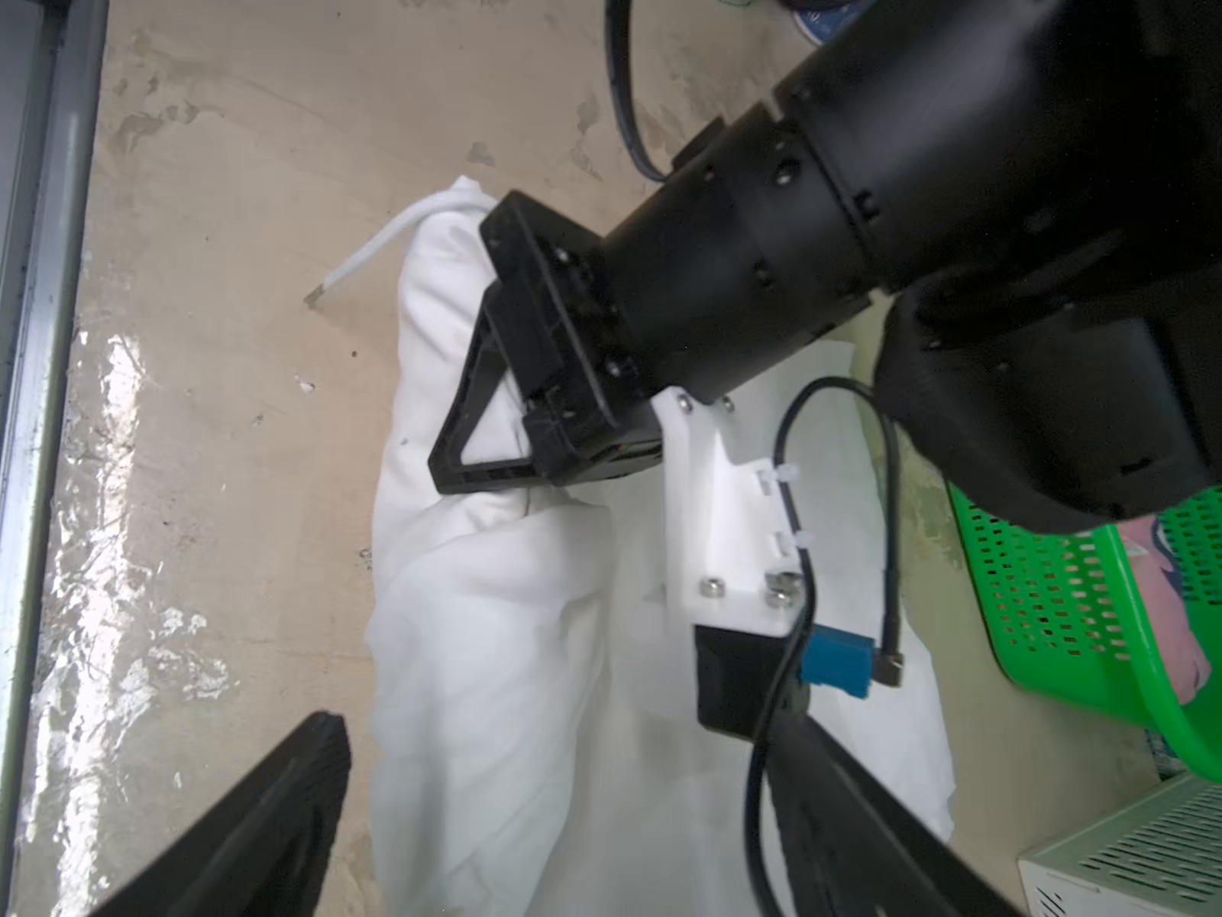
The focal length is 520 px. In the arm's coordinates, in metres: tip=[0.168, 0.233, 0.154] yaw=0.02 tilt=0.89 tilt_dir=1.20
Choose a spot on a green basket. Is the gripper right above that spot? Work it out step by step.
Green basket: pixel (1074, 644)
Going straight down, the gripper lands at: (418, 689)
Gap right in the picture ≈ 0.382 m
Gap up in the picture ≈ 0.021 m
Picture right, in the arm's axes = (cos(yaw), sin(yaw)) = (cos(0.02), sin(0.02)) = (1.000, 0.020)
Picture up, in the arm's axes = (-sin(yaw), cos(yaw)) = (-0.020, 1.000)
Move = gap right × picture right + gap up × picture up = 0.382 × (1.000, 0.020) + 0.021 × (-0.020, 1.000) = (0.382, 0.029) m
Target = tip + move = (0.168, 0.233) + (0.382, 0.029) = (0.550, 0.262) m
Distance to move = √(0.382² + 0.029²) = 0.383 m
Lined up (within 0.02 m)? 0.383 ≥ 0.02, so no
